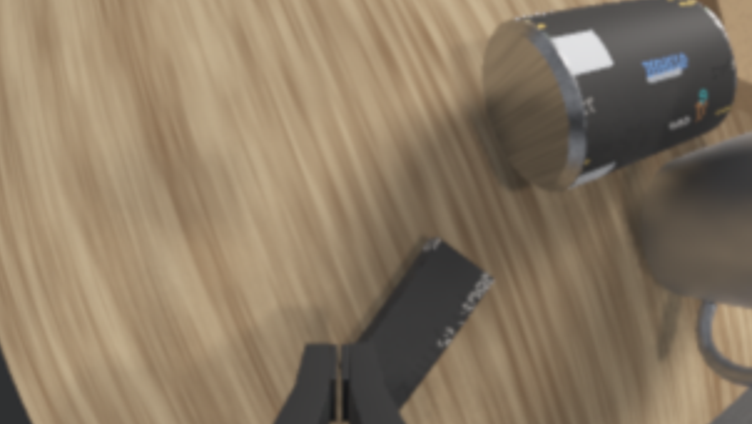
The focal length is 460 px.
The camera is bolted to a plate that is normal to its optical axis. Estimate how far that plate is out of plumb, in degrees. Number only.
82
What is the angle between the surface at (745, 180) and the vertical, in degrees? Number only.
1
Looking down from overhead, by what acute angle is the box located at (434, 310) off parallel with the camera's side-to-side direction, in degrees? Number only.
54
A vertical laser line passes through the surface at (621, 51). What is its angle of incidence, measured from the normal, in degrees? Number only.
9
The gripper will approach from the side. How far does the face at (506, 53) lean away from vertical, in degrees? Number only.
0
